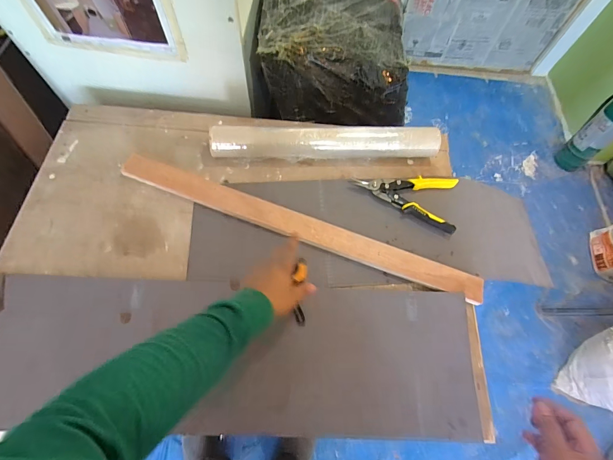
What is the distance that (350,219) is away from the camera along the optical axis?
0.697m

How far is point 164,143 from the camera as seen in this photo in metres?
0.758

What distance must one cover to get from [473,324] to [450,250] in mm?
153

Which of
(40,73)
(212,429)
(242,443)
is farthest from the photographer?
(242,443)

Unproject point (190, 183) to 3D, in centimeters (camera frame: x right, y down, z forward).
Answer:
(-25.8, -10.2, 70.4)

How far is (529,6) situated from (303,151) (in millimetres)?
2017

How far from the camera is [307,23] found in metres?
0.749

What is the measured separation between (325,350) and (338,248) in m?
0.197

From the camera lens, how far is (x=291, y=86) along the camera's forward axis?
29.60 inches

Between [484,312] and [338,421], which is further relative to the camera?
[484,312]

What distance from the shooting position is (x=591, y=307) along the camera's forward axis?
4.670 ft

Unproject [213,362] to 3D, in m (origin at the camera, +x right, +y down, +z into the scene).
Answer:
(-0.109, 0.154, 0.371)

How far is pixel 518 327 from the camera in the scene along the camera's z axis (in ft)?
4.629

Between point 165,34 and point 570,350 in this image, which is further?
point 570,350

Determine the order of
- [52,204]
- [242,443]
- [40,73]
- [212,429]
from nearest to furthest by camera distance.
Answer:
[212,429] < [52,204] < [40,73] < [242,443]

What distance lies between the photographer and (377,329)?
61.0 centimetres

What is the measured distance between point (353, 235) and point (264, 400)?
1.139ft

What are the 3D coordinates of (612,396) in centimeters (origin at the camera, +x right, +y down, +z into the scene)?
(117.3, 63.7, 121.9)

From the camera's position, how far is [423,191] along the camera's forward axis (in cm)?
72.8

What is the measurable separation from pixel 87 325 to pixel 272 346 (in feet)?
1.095

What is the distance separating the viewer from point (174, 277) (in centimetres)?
62.0

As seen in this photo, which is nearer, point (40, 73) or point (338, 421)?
point (338, 421)

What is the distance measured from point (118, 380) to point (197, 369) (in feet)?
0.277
